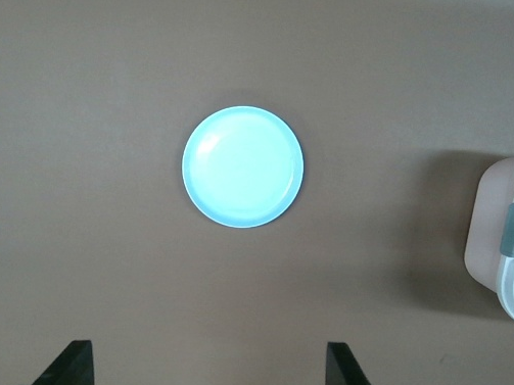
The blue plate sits 24.3 inches from the camera.
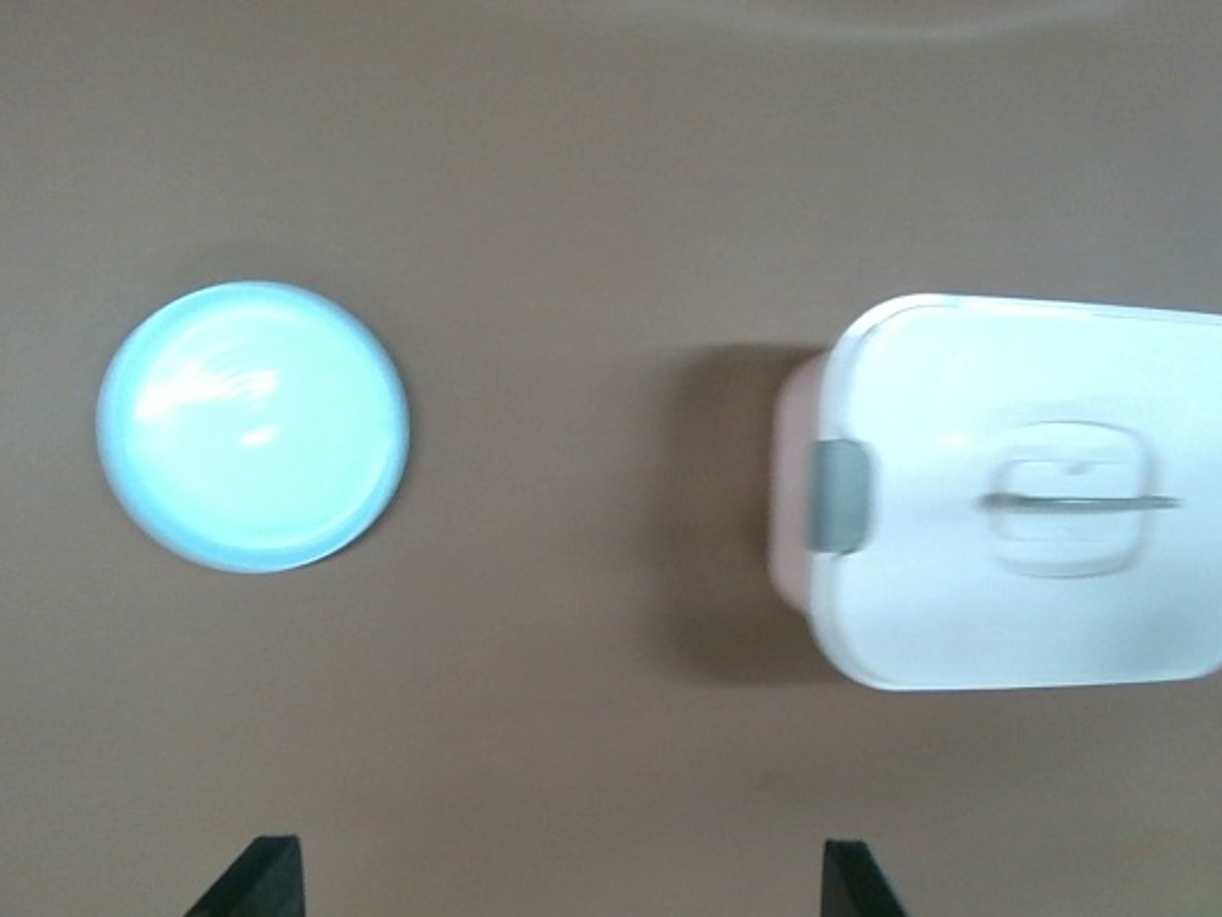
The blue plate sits 22.8 inches from the camera.
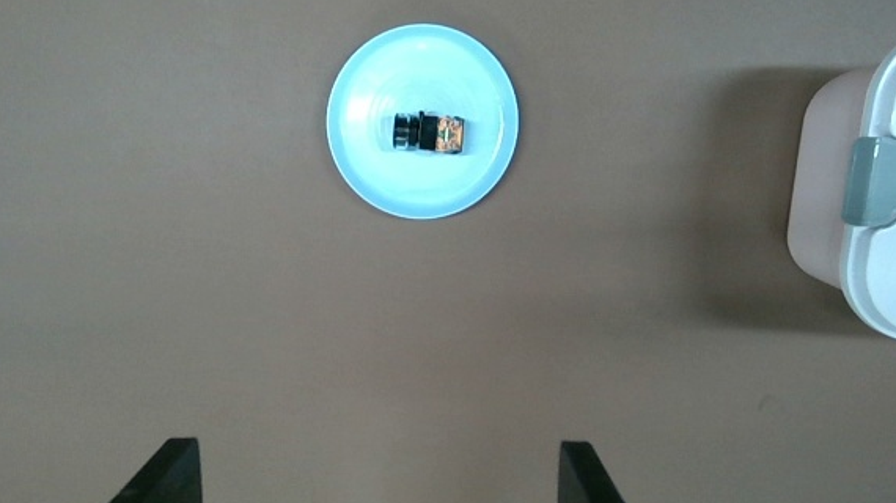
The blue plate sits 23.2 inches from the camera.
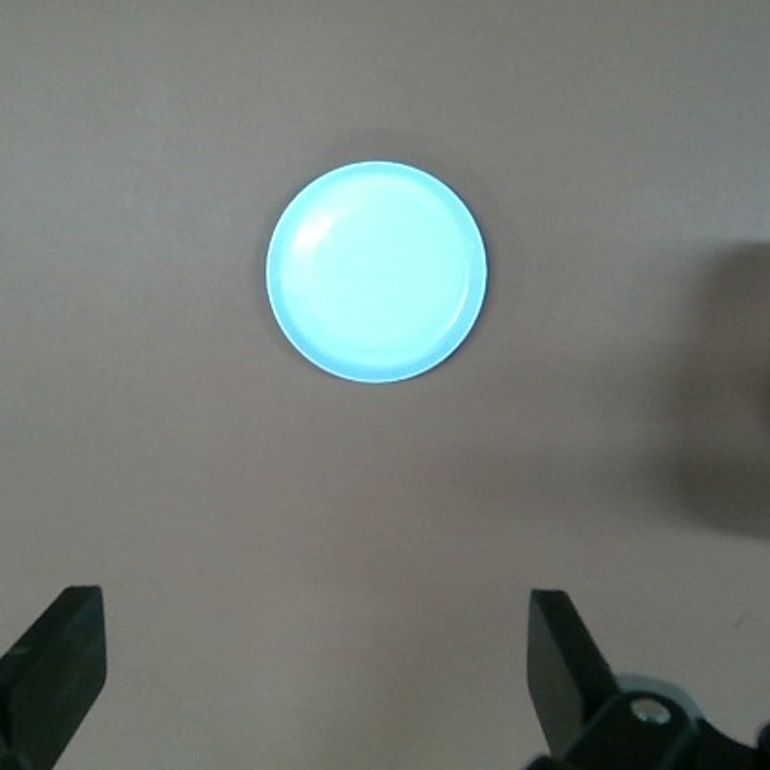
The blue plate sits 24.3 inches from the camera.
